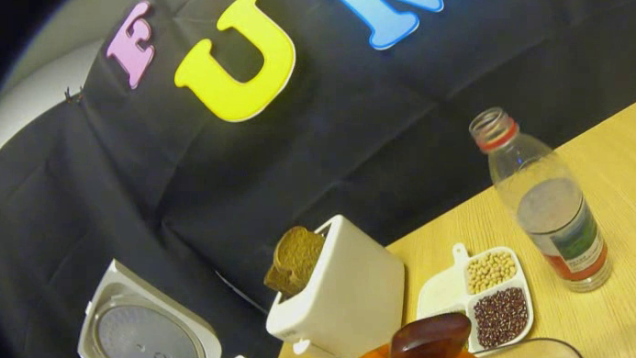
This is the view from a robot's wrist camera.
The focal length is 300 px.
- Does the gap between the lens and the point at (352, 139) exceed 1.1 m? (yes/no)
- No.
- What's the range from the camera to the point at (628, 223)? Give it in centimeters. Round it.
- ~19 cm.
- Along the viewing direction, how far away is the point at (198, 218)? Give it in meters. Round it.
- ~0.84 m.
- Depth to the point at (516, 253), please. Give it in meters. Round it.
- ~0.31 m.
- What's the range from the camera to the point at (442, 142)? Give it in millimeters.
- ~552 mm.
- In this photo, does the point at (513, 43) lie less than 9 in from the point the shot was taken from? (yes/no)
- No.
